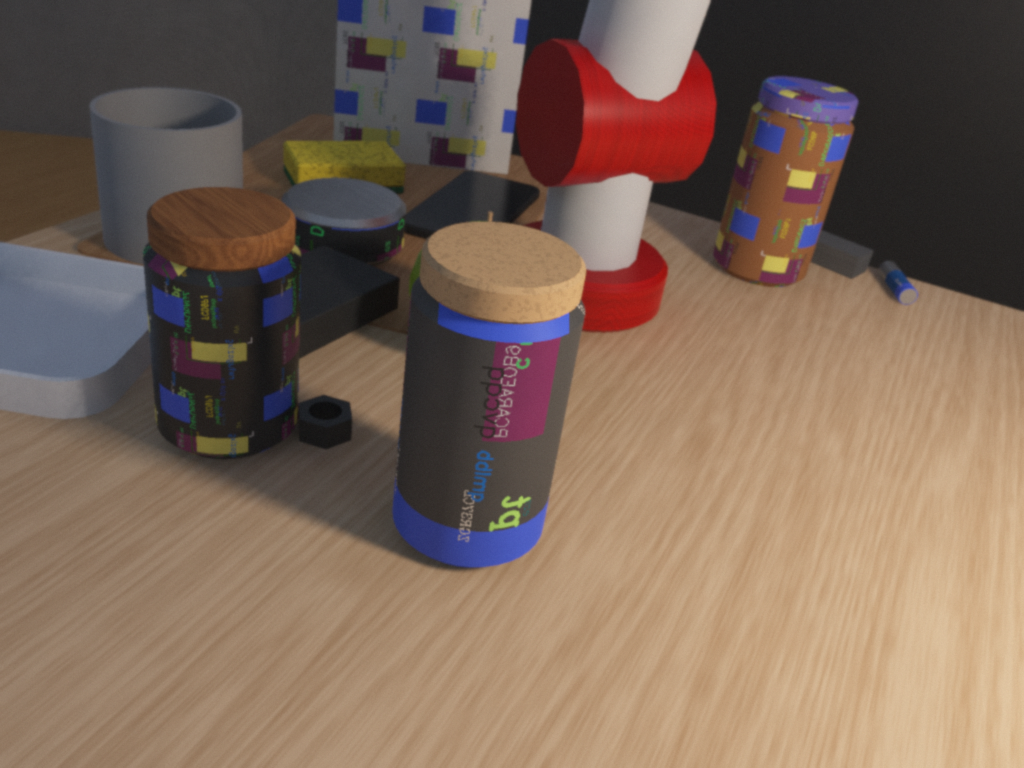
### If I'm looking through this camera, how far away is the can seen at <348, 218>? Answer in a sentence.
Looking through the camera, the can seen at <348, 218> is about 61.6 cm away.

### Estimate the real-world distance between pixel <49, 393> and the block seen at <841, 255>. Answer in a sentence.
A straight line from pixel <49, 393> to the block seen at <841, 255> would be 57.4 cm long.

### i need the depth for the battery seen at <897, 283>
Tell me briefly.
The battery seen at <897, 283> sits 71.6 cm from the camera.

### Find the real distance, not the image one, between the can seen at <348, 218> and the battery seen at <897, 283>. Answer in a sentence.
The battery seen at <897, 283> lies at a distance from the can seen at <348, 218> of about 41.6 cm.

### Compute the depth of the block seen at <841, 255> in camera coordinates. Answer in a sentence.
The block seen at <841, 255> is at a depth of 74.1 cm.

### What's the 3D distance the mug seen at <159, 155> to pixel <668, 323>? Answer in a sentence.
Pixel <668, 323> lies at a distance from the mug seen at <159, 155> of about 33.9 cm.

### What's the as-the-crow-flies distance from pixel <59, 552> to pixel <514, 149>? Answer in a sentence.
The direct distance between pixel <59, 552> and pixel <514, 149> works out to 94.4 cm.

